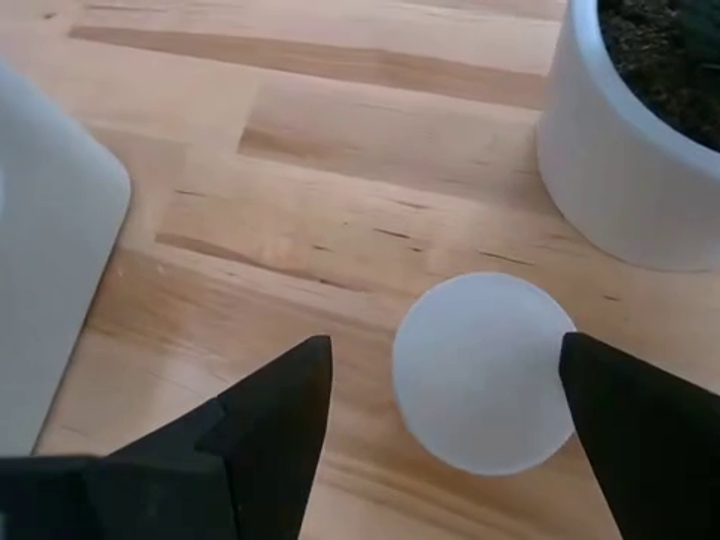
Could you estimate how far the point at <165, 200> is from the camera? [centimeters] Roughly 22.1 centimeters
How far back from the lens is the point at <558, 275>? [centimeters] Roughly 17.3 centimeters
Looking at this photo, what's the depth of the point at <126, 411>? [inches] Roughly 7.9 inches
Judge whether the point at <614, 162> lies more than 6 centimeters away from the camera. Yes
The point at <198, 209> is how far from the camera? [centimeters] Roughly 21.6 centimeters
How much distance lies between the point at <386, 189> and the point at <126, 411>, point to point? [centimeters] Roughly 13.5 centimeters
